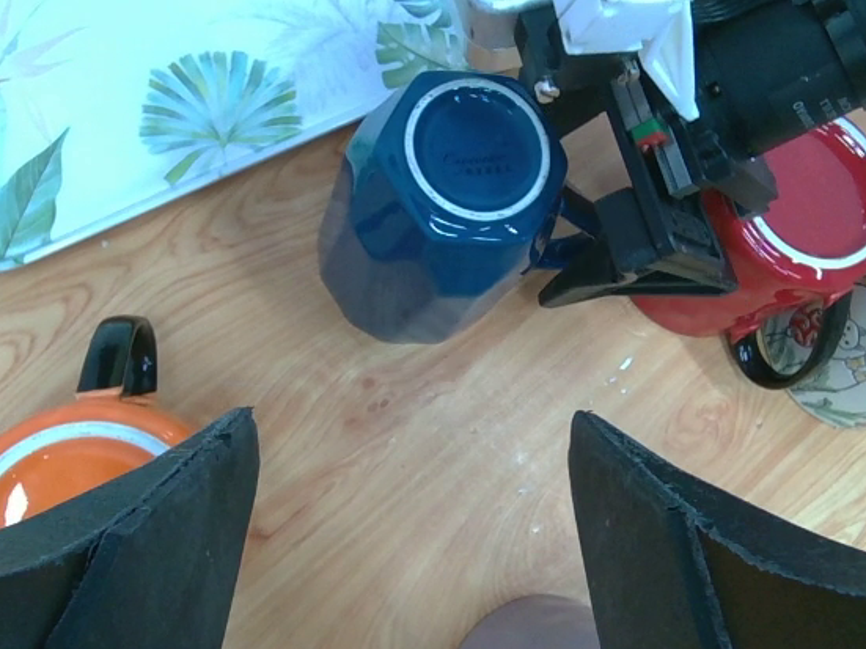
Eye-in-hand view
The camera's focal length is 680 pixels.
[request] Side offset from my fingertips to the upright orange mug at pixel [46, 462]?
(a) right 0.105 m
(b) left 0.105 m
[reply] b
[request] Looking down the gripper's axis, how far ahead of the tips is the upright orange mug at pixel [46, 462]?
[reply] 0.015 m
